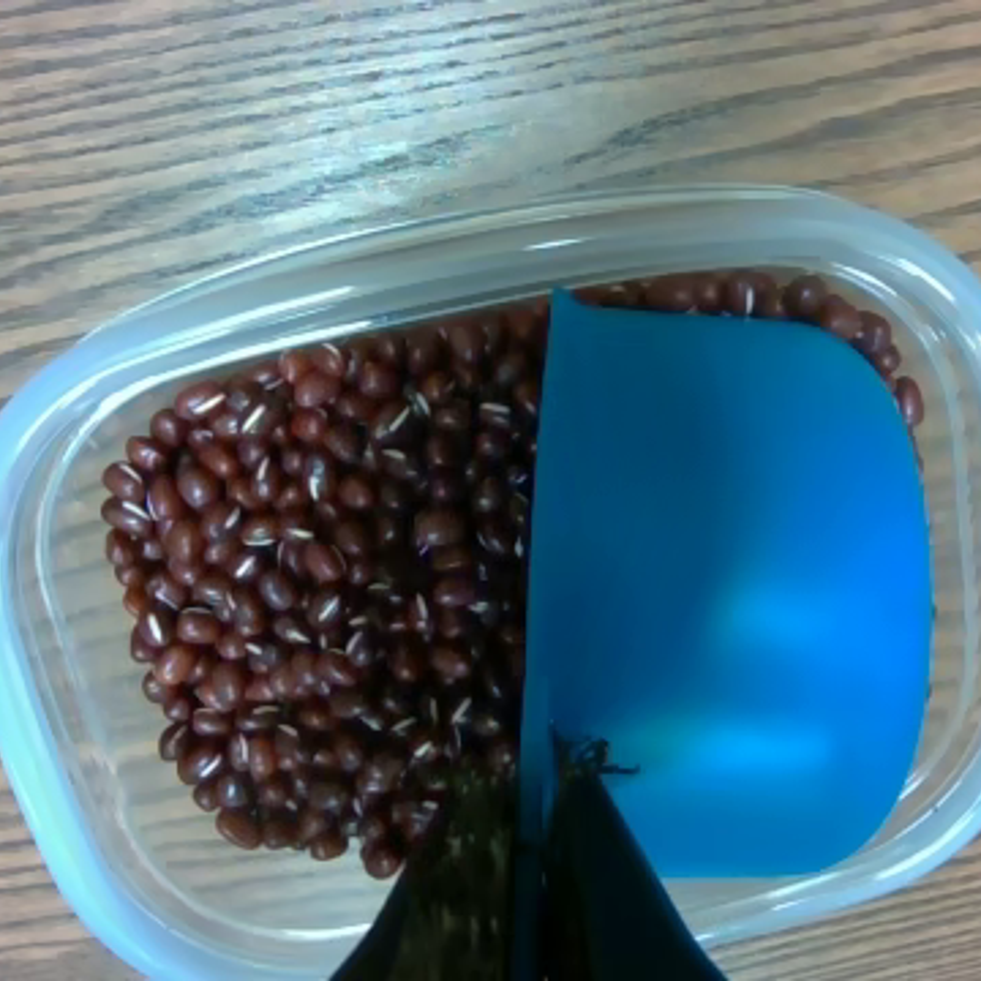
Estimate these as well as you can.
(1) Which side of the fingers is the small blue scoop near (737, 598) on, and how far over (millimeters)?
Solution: Right 22 mm
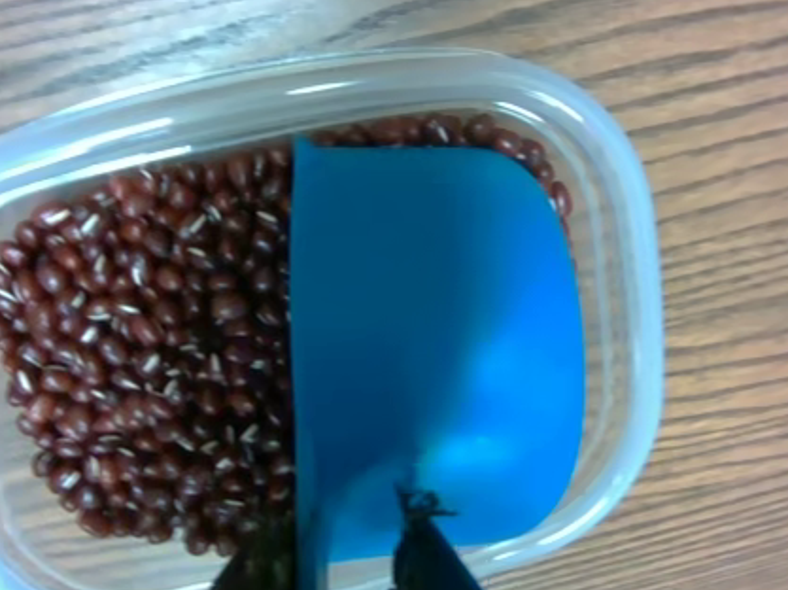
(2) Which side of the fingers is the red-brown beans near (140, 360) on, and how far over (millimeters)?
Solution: Left 49 mm
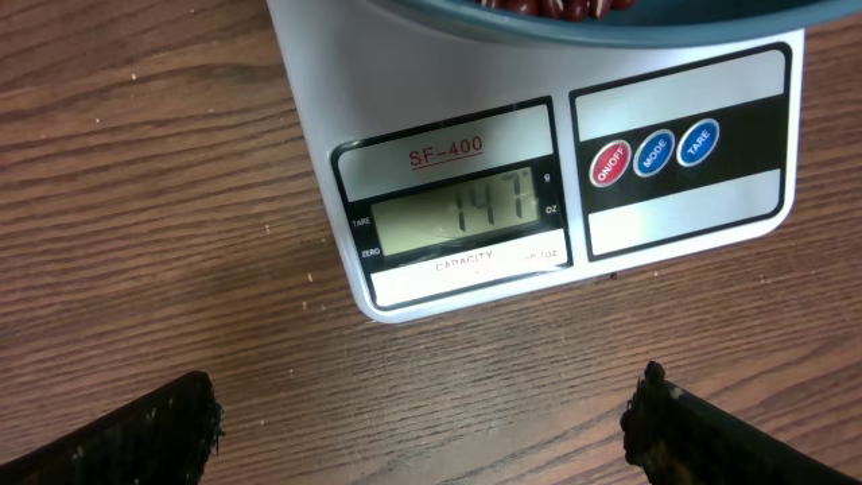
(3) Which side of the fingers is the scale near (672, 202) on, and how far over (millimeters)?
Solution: Right 80 mm
